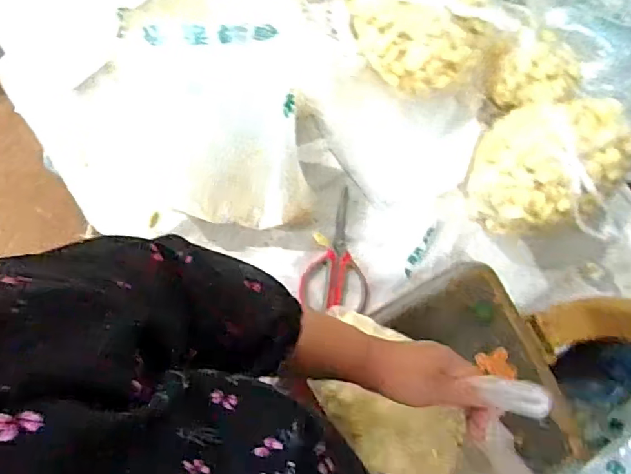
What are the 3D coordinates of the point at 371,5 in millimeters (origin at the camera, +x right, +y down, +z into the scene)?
(71, -303, 682)

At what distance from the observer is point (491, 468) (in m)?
0.455

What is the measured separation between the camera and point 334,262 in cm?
75.0

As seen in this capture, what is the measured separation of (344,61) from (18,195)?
91.7 cm

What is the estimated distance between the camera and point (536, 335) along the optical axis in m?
0.763

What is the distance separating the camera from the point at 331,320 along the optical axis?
1.413ft

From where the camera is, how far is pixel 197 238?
2.355 feet

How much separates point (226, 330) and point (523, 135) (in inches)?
19.49

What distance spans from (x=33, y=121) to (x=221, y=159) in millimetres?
271

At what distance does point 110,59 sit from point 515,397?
0.615 meters

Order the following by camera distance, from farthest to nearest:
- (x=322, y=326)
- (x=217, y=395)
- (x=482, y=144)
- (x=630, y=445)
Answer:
(x=630, y=445) > (x=482, y=144) > (x=322, y=326) > (x=217, y=395)

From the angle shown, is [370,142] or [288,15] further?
[370,142]

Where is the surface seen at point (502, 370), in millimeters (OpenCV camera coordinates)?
(247, 179, 704)

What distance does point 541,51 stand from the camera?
0.700 meters

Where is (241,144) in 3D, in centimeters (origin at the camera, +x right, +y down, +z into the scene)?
(-9.2, -11.2, 62.1)

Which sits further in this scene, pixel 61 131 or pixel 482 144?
pixel 482 144

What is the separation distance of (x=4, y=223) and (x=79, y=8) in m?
0.767

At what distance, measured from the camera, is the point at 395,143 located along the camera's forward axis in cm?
76.6

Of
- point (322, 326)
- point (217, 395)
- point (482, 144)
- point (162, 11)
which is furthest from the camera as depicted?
point (482, 144)

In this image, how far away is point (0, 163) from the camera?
119.8cm

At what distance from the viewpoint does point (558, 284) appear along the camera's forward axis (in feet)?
2.744

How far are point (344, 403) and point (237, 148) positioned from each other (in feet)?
1.063

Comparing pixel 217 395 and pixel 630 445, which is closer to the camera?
pixel 217 395
